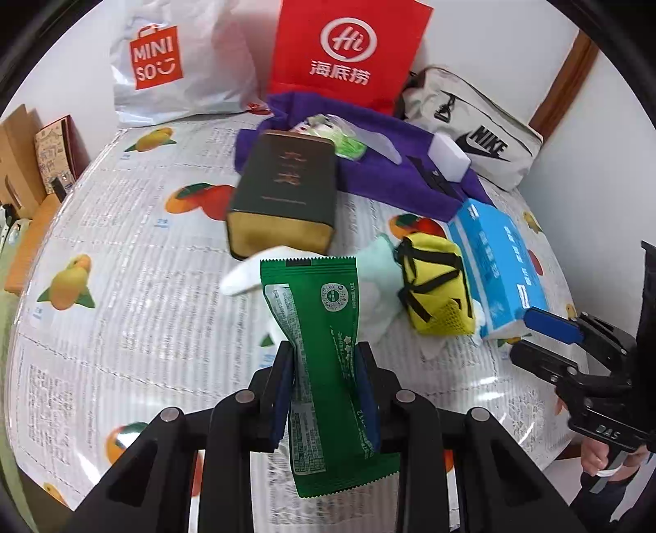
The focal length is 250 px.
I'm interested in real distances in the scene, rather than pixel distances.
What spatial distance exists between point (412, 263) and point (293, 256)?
118 mm

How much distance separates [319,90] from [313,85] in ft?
0.045

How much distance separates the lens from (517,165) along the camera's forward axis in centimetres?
38.2

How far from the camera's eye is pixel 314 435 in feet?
0.320

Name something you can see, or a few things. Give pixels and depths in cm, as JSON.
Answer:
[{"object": "flat green foil sachet", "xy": [324, 349], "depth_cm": 11.6}, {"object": "fruit-print tablecloth", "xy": [123, 287], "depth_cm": 16.9}, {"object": "pale mint cloth", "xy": [381, 263], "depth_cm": 23.7}]

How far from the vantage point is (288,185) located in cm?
17.6

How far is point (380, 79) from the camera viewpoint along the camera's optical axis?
310 millimetres

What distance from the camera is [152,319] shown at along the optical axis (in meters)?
0.165

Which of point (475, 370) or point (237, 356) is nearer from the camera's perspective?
point (237, 356)

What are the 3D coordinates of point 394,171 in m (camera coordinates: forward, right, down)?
(0.322, 0.100, -0.160)

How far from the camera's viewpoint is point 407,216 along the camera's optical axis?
0.287 meters

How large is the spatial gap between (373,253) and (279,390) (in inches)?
7.12

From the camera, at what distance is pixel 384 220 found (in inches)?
10.74

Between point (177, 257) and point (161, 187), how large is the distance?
0.107 meters

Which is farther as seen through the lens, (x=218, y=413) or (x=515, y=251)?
(x=515, y=251)

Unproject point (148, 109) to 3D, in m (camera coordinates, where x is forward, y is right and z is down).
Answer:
(0.249, -0.276, -0.276)

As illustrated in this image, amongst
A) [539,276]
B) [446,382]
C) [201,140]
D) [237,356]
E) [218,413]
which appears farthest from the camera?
[539,276]

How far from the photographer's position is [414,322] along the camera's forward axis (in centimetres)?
20.9
